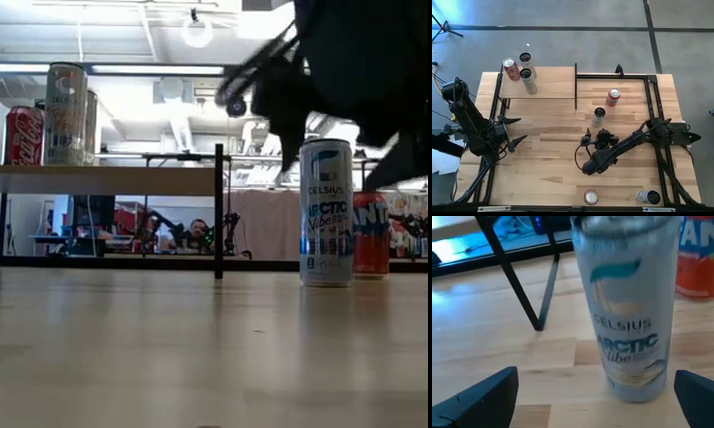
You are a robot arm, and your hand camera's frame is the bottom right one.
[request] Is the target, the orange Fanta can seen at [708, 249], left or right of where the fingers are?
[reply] right
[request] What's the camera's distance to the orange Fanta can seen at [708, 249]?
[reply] ~232 mm
